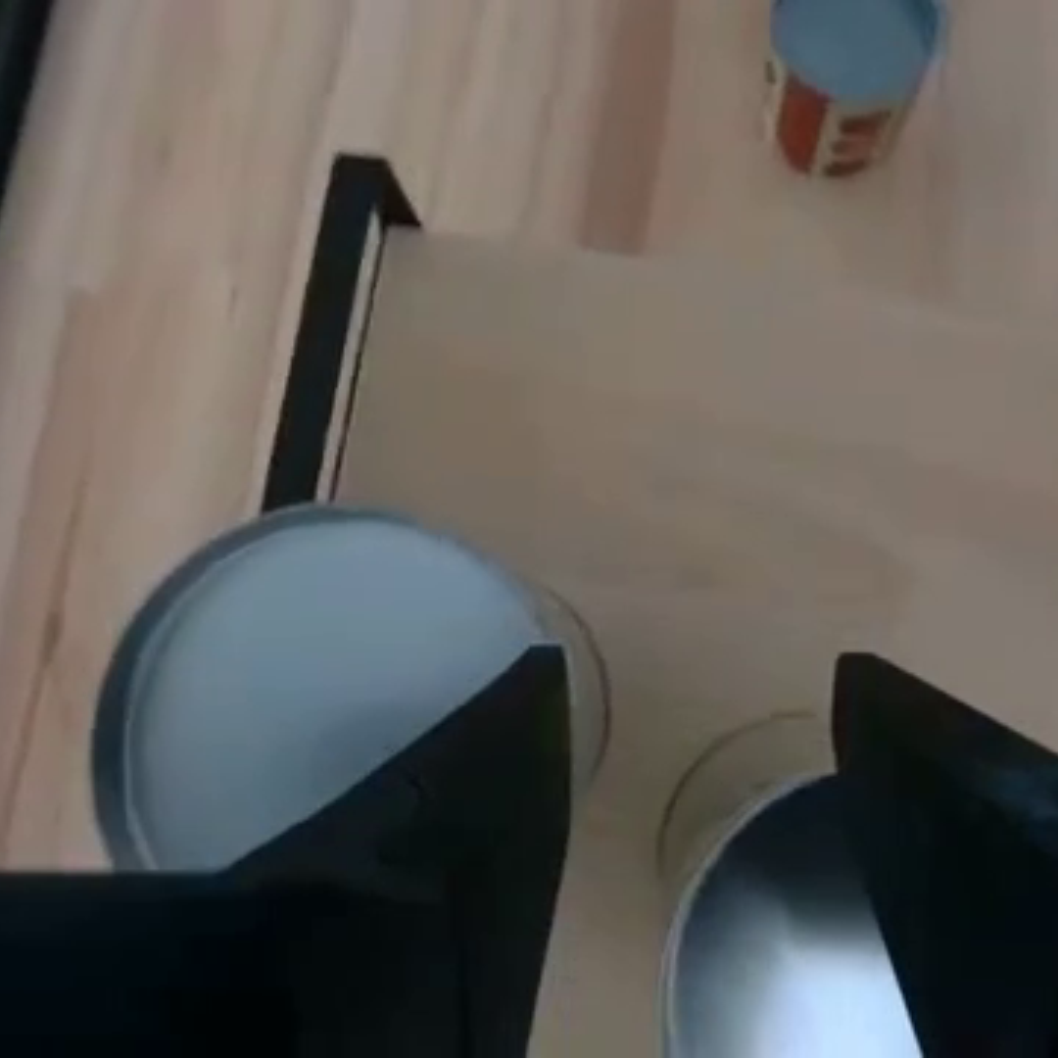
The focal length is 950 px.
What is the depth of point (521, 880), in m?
0.076
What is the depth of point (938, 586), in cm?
22.7
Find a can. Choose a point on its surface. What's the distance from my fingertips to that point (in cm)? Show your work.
Where the fingertips would meet: at (723, 704), depth ~ 11.0 cm
Can: at (827, 74), depth ~ 34.2 cm
Ahead = object depth - fingertip depth = 34.2 - 11.0 = 23.2 cm
Right of the fingertips ~ 6.0 cm
Down from the fingertips ~ -18.7 cm
Total distance = sqrt(ahead**2 + right**2 + down**2) = sqrt(23.2**2 + 6.0**2 + (-18.7)**2) = 30.4 cm
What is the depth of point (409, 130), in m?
0.401
